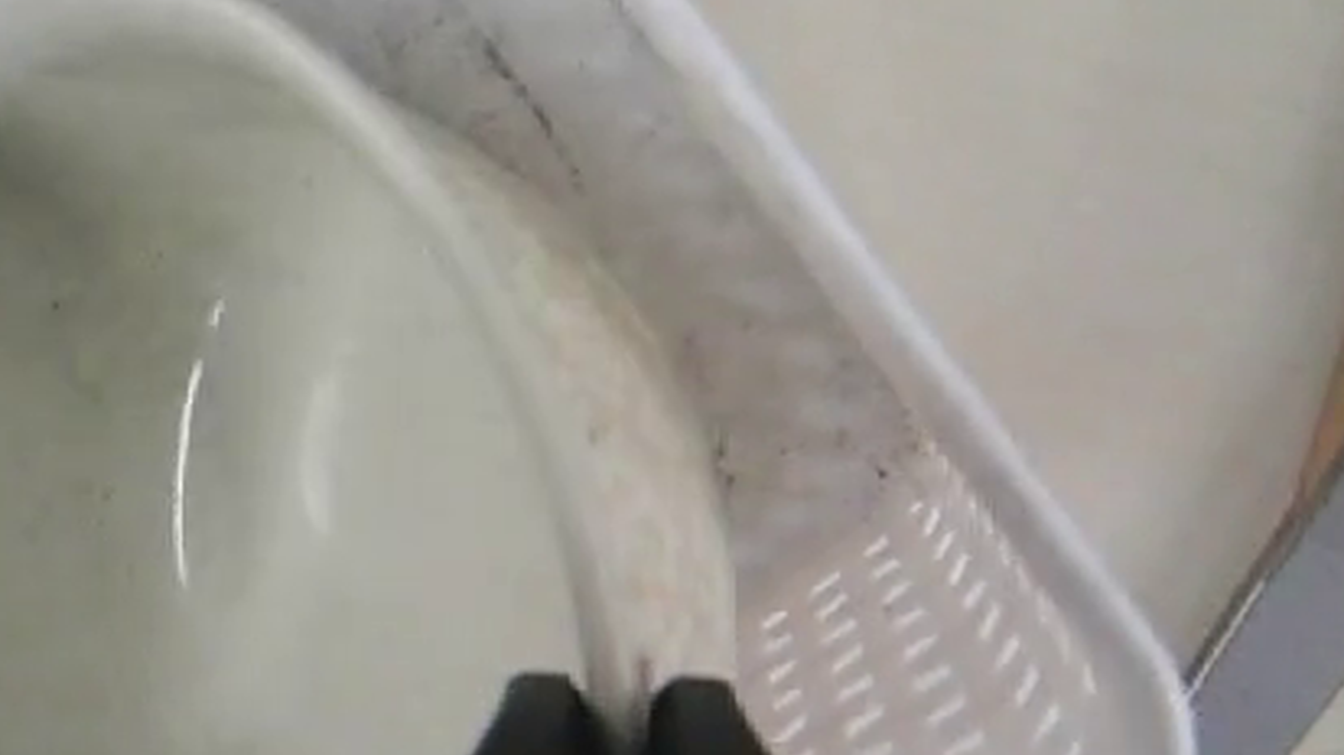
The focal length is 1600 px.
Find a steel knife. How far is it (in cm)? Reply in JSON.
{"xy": [1335, 571], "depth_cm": 21.9}
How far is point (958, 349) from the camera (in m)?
0.217
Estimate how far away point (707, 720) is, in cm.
10.8
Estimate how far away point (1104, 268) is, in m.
0.212
